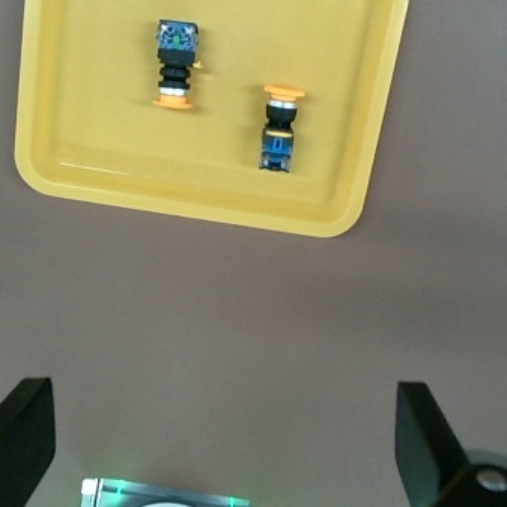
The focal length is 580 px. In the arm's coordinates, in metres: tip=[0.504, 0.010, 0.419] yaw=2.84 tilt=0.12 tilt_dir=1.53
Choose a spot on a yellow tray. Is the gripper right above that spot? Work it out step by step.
Yellow tray: at (291, 12)
Going straight down, the gripper lands at: (241, 147)
Offset right in the picture: about 0.048 m
Offset up in the picture: about 0.127 m
Picture right, in the arm's axes = (cos(yaw), sin(yaw)) = (cos(2.84), sin(2.84)) = (-0.955, 0.297)
Picture up, in the arm's axes = (-sin(yaw), cos(yaw)) = (-0.297, -0.955)
Move = offset right * picture right + offset up * picture up = 0.048 * (-0.955, 0.297) + 0.127 * (-0.297, -0.955) = (-0.084, -0.107) m
Target = tip + move = (0.504, 0.010) + (-0.084, -0.107) = (0.420, -0.097) m
Length of the move = sqrt((-0.084)^2 + (-0.107)^2) = 0.136 m
Lined up (within 0.02 m)? 0.136 >= 0.02, so no
